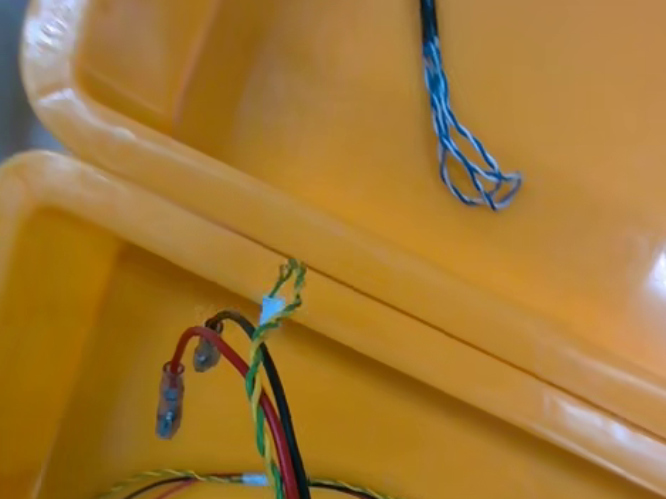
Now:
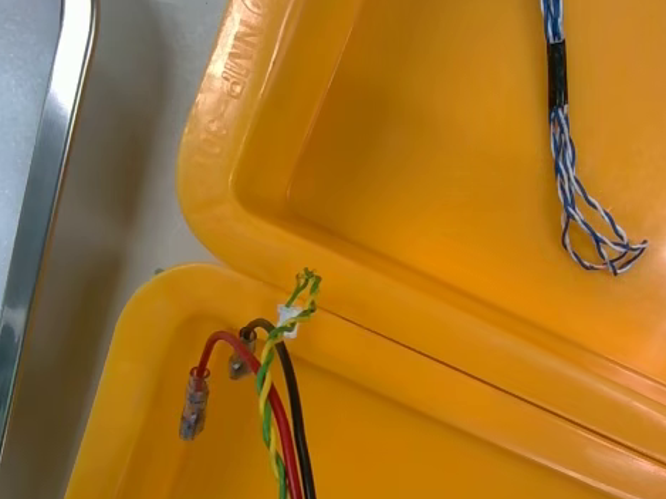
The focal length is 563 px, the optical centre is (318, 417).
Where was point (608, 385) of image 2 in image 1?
[454, 281]
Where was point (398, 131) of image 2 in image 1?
[279, 63]
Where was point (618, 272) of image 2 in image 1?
[496, 206]
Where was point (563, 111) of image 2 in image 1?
[434, 44]
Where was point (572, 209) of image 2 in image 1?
[447, 140]
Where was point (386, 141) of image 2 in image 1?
[268, 72]
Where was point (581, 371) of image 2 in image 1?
[426, 266]
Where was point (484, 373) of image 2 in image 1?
[329, 264]
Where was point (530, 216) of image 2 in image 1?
[408, 149]
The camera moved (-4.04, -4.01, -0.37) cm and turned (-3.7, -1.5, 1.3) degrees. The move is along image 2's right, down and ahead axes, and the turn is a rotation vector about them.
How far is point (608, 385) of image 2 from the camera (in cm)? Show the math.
In image 1: (454, 281)
Lens distortion: small
Without the rotation = (454, 281) rotated by (3.7, 1.5, -1.3) degrees = (469, 237)
Shift in y = 237 - 385 = -148 px
Pixels from centre = 237 - 417 = -180 px
Depth = (focal length × move down - pixels from centre × move ahead) / shift = (563 × (-4.01) - (-180) × (-0.37)) / (-148) = (-2257.63 - 66.6) / (-148) = -2324.23 / (-148) = 15.7 cm
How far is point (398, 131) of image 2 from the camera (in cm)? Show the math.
In image 1: (279, 63)
Lens distortion: small
Without the rotation = (279, 63) rotated by (3.7, 1.5, -1.3) degrees = (284, 12)
Shift in y = 12 - 131 = -119 px
Pixels from centre = 12 - 417 = -405 px
Depth = (focal length × move down - pixels from centre × move ahead) / shift = (563 × (-4.01) - (-405) × (-0.37)) / (-119) = (-2257.63 - 149.85) / (-119) = -2407.48 / (-119) = 20.2 cm
